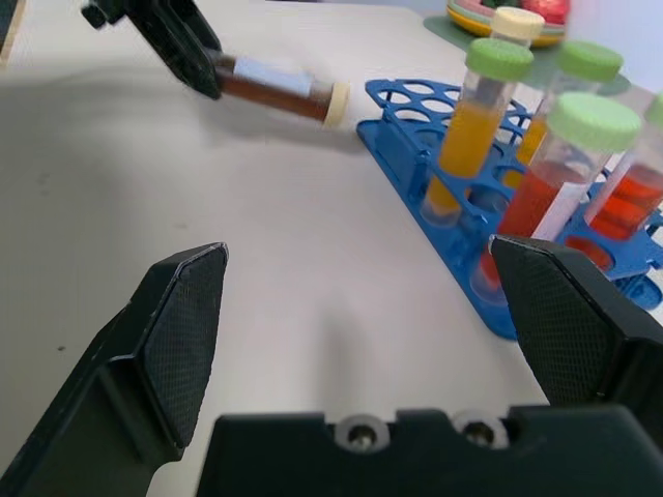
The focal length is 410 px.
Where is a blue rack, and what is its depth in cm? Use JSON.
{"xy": [404, 140], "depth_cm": 28.3}
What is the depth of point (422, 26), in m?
0.64
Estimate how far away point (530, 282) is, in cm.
8.5
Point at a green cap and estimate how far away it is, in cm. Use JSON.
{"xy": [495, 59], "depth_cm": 20.2}
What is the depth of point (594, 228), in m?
0.23
